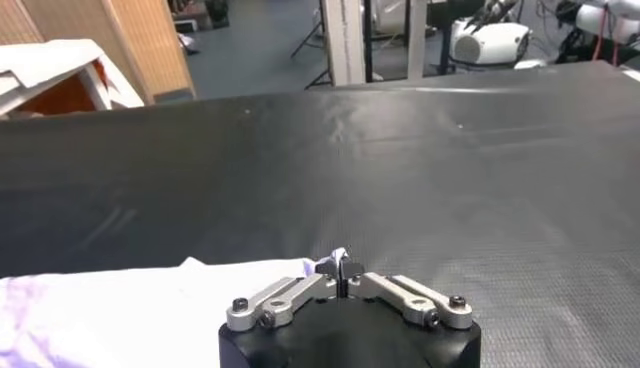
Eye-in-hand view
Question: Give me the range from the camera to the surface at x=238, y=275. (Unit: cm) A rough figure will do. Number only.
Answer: 25

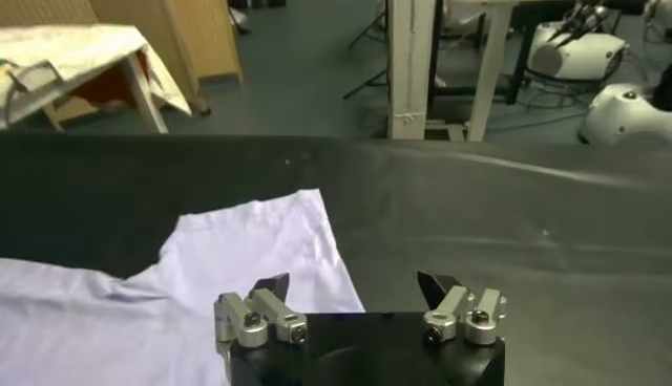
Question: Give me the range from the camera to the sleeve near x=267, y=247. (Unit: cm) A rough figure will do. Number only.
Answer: 32

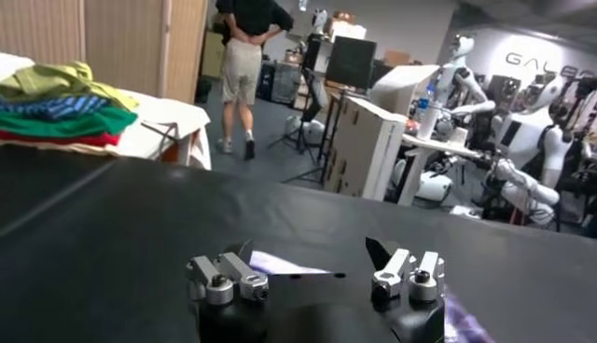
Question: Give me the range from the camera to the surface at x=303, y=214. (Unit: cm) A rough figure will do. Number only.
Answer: 56

